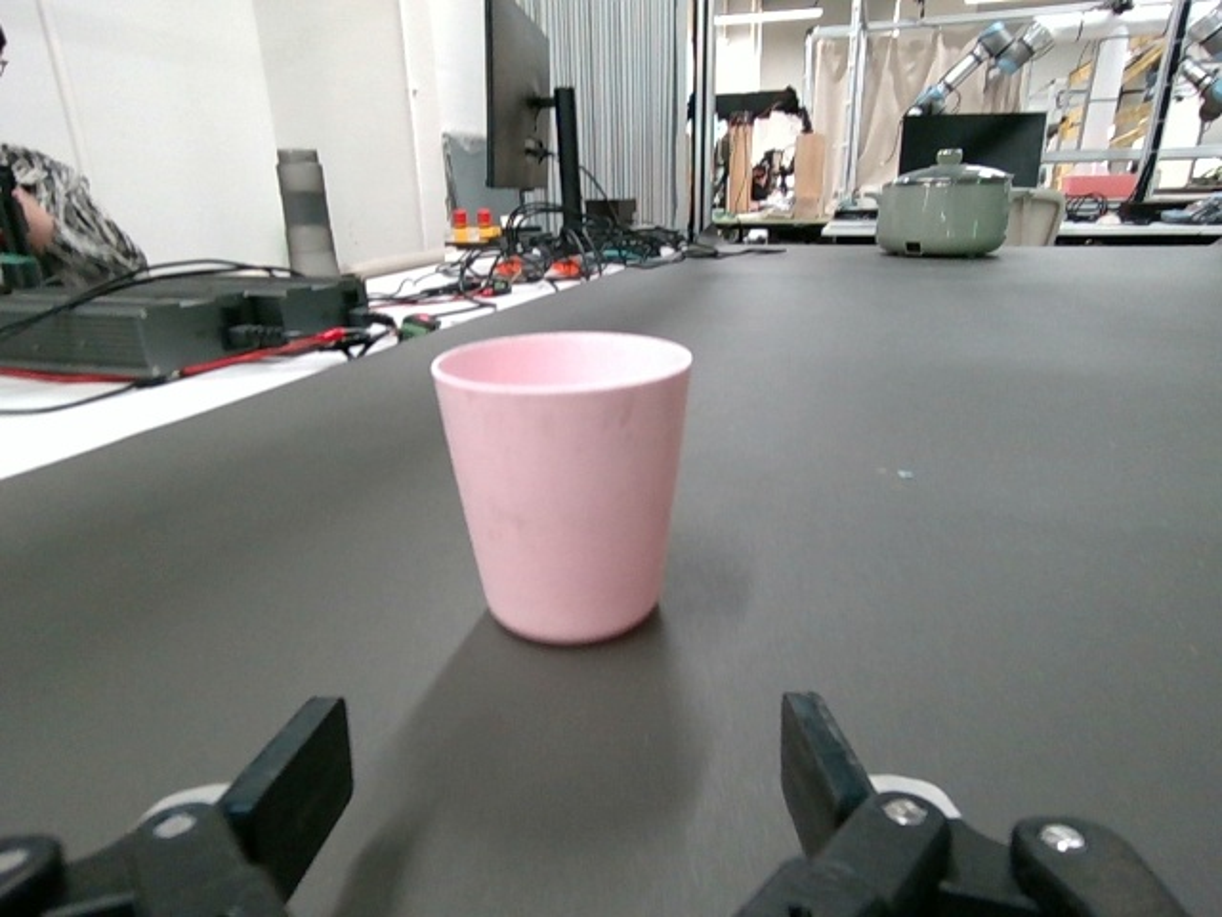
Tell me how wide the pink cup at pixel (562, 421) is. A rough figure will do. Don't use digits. six centimetres
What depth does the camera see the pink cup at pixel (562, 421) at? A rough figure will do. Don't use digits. nineteen centimetres
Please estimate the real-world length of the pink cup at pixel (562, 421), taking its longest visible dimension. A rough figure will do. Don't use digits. ten centimetres
